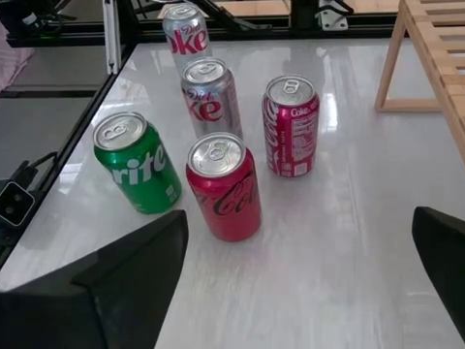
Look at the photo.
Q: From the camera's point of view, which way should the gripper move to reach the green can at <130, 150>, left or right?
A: left
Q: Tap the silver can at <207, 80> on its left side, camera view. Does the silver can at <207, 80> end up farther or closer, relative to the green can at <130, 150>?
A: farther
